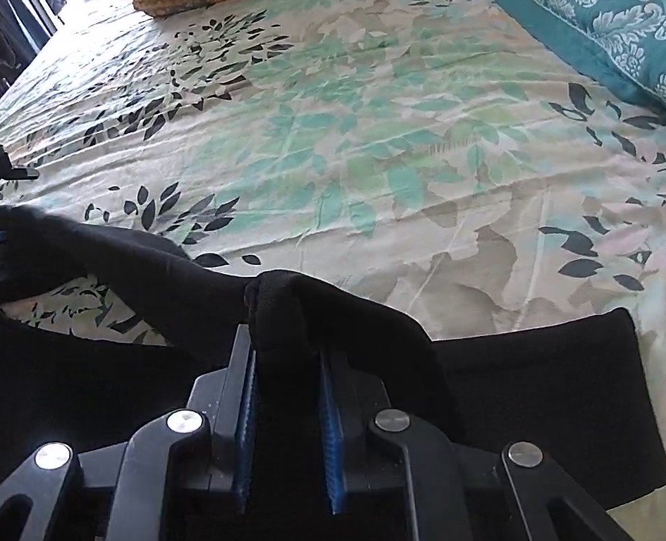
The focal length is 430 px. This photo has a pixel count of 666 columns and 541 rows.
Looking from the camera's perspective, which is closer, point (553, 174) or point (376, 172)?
point (553, 174)

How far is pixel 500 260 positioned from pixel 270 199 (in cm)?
24.1

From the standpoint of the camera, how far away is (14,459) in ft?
0.986

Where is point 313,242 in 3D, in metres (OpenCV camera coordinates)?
(-0.017, -0.025, 0.391)

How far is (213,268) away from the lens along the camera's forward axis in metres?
0.402

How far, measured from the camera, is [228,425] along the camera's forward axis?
7.9 centimetres

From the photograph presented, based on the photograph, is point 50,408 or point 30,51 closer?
point 50,408

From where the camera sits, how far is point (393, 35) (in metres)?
0.599

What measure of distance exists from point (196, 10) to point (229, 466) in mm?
1175

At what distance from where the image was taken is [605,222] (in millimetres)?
313

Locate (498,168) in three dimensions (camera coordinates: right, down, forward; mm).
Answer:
(159, -93, 383)

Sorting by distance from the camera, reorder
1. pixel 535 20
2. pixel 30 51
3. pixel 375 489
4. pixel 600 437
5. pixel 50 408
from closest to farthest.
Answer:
pixel 375 489
pixel 600 437
pixel 50 408
pixel 535 20
pixel 30 51

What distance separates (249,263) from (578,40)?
50.9cm

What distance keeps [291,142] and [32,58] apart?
2.772 m

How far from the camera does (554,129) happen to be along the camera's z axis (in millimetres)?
391

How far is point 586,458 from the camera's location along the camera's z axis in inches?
8.20

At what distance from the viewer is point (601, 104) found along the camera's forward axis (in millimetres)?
393

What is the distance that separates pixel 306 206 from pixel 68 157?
19.23 inches

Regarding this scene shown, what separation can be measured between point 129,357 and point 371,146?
32.3 centimetres

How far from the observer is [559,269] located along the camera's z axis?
303mm

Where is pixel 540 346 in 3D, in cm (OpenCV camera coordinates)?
(14.0, 5.3, 26.7)

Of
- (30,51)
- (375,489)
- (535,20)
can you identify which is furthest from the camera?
(30,51)

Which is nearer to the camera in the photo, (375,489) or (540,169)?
(375,489)
